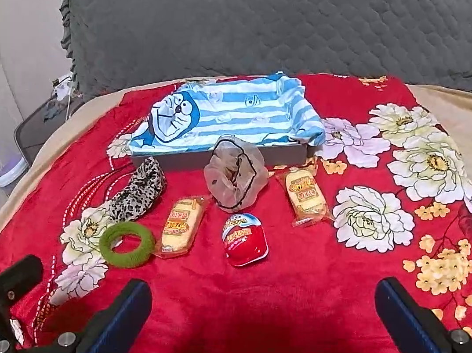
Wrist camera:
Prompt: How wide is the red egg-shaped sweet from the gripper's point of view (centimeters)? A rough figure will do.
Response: About 4 cm across.

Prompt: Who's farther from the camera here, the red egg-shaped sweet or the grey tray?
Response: The grey tray lies farther out.

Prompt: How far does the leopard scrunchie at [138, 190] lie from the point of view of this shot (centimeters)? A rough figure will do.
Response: I'd say 38 cm.

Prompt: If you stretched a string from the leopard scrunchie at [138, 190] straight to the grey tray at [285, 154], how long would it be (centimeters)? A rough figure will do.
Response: I'd say 23 cm.

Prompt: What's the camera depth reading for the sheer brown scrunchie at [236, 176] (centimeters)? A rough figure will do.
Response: The sheer brown scrunchie at [236, 176] sits about 37 cm away.

